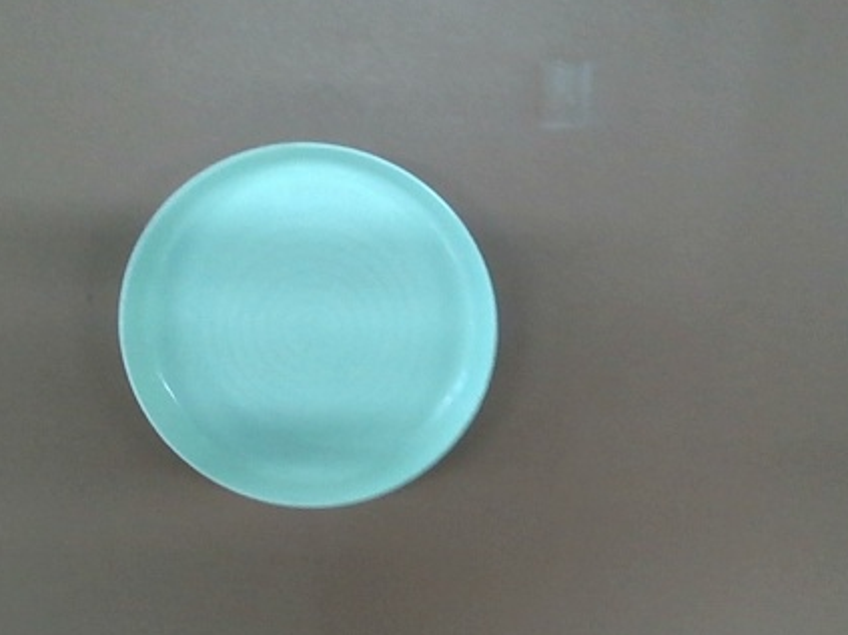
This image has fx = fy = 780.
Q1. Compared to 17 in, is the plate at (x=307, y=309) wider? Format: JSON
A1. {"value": false}

